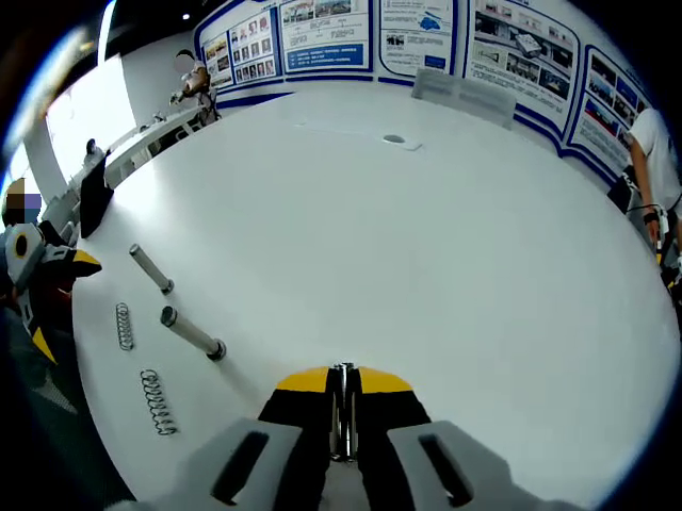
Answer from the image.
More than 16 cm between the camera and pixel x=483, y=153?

Yes.

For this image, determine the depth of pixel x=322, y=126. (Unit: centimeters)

41.7

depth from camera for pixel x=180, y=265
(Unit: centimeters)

18.6

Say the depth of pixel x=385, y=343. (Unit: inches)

5.6

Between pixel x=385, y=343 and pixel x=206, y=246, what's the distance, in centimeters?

19.4

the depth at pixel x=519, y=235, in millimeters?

205

